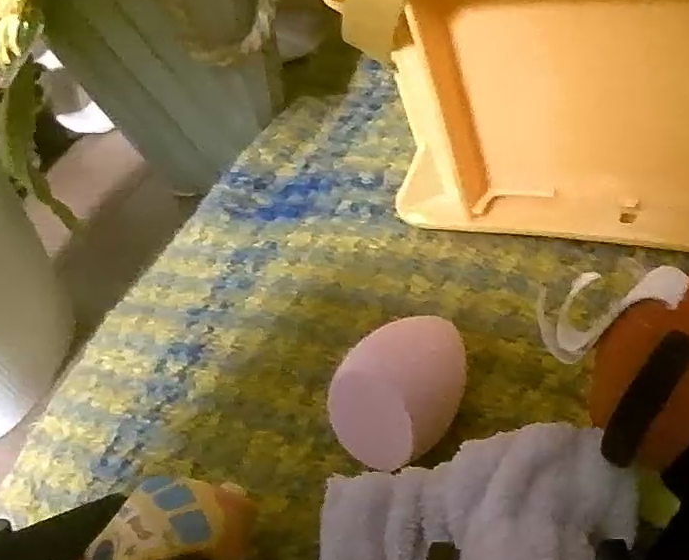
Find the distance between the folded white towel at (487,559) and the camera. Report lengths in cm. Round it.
9cm

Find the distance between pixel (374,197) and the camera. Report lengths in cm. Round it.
30cm

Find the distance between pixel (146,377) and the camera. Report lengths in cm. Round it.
26cm

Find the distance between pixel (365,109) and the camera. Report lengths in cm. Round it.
37cm

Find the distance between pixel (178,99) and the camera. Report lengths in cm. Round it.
34cm

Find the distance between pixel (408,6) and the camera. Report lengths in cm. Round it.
18cm

